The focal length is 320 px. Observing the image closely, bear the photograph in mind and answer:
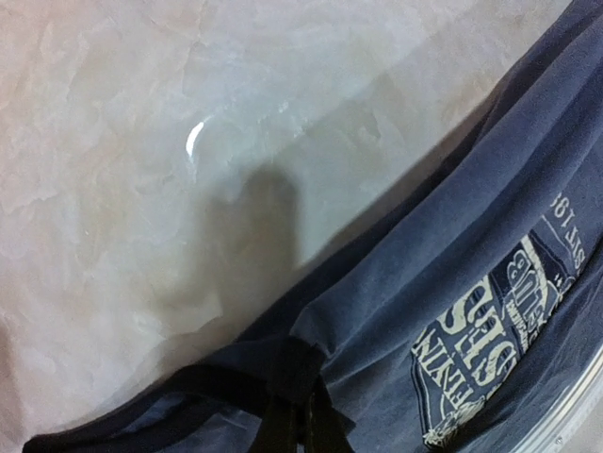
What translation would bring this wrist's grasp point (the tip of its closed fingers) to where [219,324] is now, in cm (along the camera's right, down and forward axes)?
(-3.9, -0.3, 5.4)

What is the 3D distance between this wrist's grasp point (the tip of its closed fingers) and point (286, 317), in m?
0.06

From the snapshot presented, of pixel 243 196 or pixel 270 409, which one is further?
pixel 243 196

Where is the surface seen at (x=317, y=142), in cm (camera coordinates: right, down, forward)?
(0.9, -3.7, 14.6)

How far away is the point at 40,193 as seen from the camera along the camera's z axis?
0.12 metres

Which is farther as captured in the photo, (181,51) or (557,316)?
(557,316)

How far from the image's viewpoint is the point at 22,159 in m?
0.12

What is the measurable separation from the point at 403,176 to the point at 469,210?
50 millimetres

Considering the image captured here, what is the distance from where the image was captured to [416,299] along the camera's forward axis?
4.48 inches

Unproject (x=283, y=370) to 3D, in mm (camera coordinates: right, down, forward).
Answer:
(-5, 43, 86)

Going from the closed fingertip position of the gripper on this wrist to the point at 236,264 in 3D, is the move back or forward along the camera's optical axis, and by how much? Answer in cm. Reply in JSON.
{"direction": "forward", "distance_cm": 5.2}

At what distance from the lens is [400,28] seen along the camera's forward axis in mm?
147

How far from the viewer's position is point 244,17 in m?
0.13

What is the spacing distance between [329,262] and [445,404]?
0.14 m

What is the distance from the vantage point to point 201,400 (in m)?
0.14

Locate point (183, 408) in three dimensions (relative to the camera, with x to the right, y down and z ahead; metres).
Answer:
(-0.062, 0.099, 0.143)

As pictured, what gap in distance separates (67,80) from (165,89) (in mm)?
54

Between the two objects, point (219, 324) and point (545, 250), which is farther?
point (545, 250)

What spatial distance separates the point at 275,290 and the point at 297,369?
2.62 inches

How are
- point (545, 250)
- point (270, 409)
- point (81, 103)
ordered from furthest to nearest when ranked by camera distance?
1. point (545, 250)
2. point (81, 103)
3. point (270, 409)

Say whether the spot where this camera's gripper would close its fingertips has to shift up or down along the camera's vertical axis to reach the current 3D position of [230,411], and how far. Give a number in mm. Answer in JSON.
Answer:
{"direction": "down", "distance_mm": 48}

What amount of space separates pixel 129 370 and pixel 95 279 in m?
0.05

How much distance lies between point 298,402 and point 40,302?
14.4 centimetres

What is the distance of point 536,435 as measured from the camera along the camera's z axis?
0.752 ft

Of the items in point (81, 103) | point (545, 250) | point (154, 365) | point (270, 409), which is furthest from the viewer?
point (545, 250)

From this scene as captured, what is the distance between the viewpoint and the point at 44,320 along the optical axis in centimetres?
12.7

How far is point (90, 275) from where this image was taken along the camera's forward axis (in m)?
0.13
